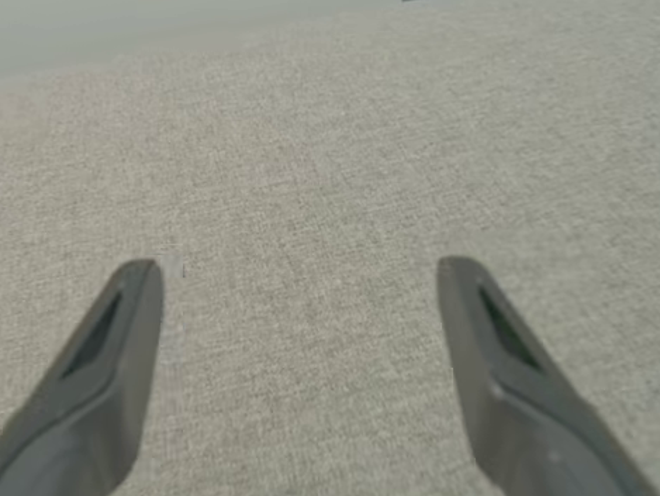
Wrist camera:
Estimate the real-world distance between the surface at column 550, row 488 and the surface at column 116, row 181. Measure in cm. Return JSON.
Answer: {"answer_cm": 22}
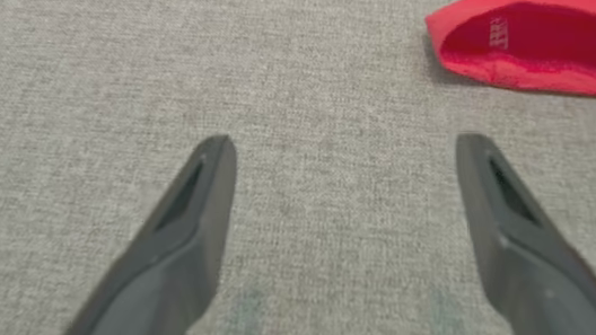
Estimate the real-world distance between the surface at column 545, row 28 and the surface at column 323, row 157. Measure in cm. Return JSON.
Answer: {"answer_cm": 8}
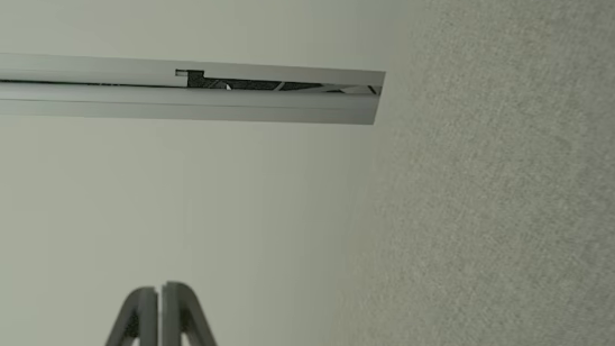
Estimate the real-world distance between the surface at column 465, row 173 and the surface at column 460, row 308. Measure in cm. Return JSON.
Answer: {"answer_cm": 6}
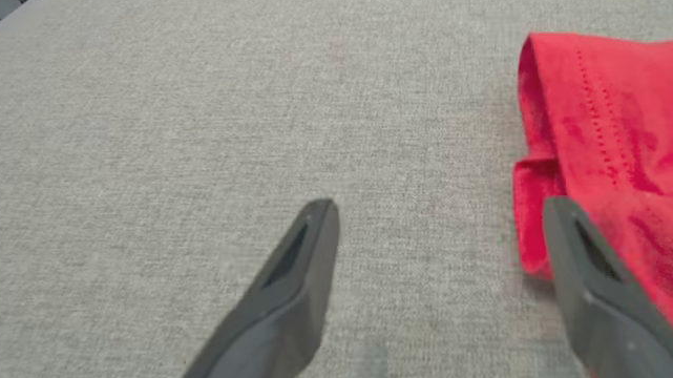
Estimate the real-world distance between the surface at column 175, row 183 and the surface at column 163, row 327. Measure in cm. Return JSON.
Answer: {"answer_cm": 6}
